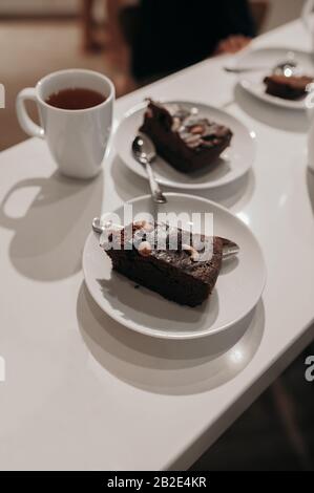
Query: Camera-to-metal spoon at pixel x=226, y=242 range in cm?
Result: Approx. 73.9 centimetres.
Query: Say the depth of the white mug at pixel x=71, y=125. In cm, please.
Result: Approx. 78.0 centimetres.
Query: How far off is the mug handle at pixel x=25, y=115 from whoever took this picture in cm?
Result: Approx. 83.5 centimetres.
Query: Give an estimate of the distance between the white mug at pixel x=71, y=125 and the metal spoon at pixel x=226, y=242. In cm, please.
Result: Approx. 20.3 centimetres.
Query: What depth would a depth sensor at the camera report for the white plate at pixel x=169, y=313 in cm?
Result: Approx. 69.9 centimetres.
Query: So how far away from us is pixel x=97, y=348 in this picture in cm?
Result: Approx. 68.0 centimetres.
